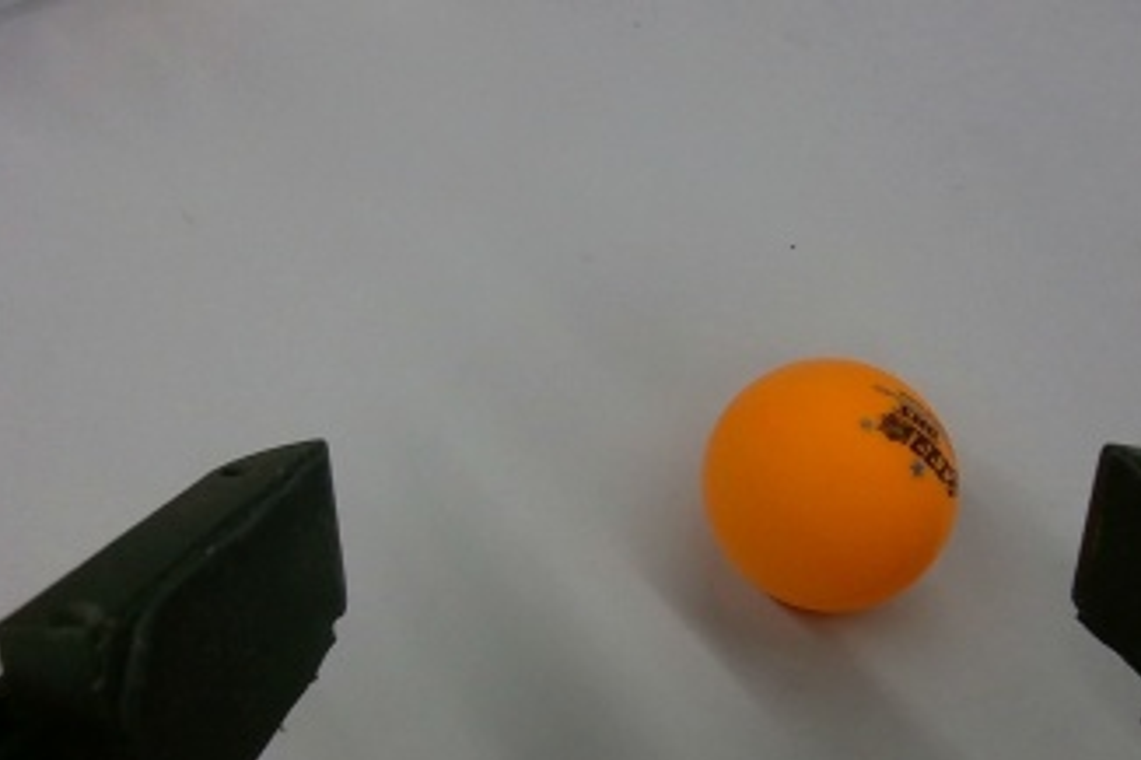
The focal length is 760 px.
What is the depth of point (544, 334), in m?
0.157
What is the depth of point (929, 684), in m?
0.124
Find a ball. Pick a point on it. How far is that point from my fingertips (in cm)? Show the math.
Where the fingertips would meet: pixel (703, 464), depth ≈ 11.2 cm
Ball: pixel (831, 485), depth ≈ 10.5 cm
Ahead = object depth - fingertip depth = 10.5 - 11.2 = -0.7 cm
Right of the fingertips ≈ 1.7 cm
Down from the fingertips ≈ 0.2 cm
Total distance = sqrt(ahead^2 + right^2 + down^2) = sqrt((-0.7)^2 + 1.7^2 + 0.2^2) = 1.8 cm
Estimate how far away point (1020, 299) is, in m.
0.165
